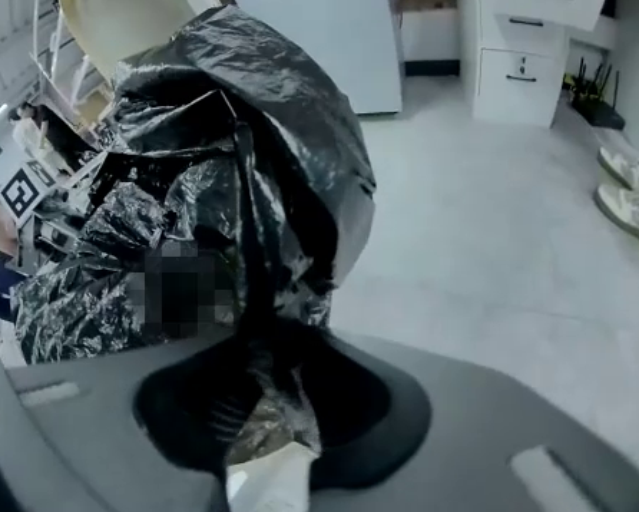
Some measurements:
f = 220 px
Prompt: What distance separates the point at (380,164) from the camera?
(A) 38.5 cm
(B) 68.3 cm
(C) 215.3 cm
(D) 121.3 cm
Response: B

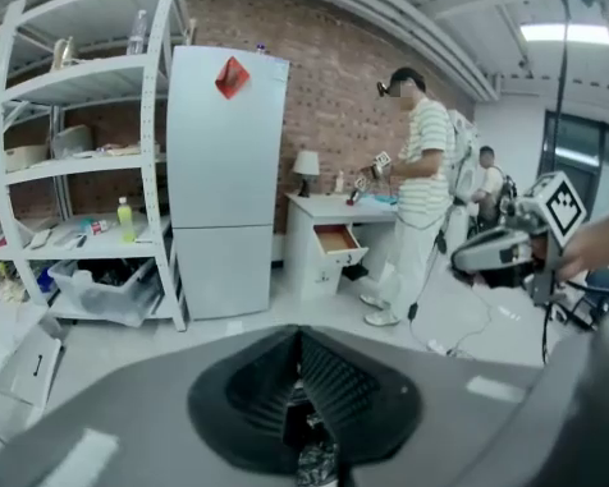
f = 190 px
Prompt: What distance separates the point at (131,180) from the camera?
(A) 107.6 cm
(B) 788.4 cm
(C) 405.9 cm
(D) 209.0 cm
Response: A

